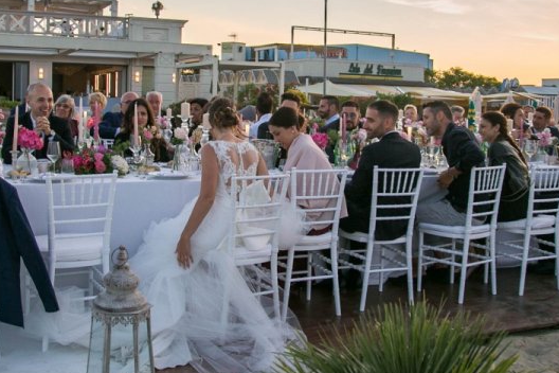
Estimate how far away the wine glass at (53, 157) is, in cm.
477.7
